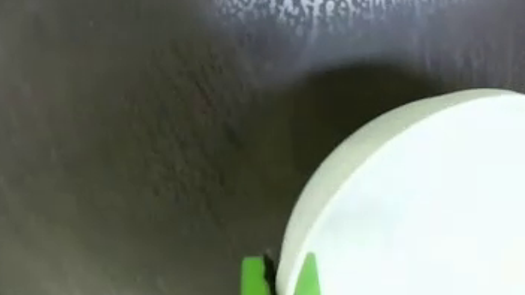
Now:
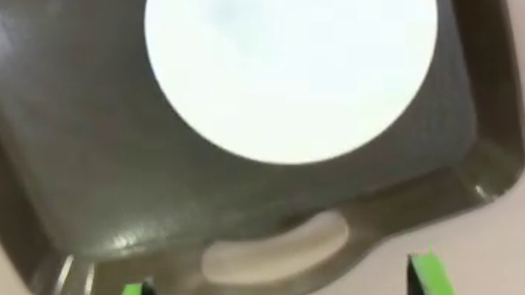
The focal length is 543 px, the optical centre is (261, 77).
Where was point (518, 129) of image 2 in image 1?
out of view
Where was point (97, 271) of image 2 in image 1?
out of view
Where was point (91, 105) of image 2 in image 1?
out of view
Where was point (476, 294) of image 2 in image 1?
out of view
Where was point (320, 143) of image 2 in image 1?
out of view
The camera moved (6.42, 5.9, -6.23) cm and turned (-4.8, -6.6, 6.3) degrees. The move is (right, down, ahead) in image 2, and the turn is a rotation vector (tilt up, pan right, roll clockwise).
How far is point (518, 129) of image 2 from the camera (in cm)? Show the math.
Match in image 1: out of view, so can't triangulate
Estimated depth ~ 25.0 cm
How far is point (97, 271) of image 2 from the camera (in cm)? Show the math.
Match in image 1: out of view, so can't triangulate
Estimated depth ~ 29.7 cm
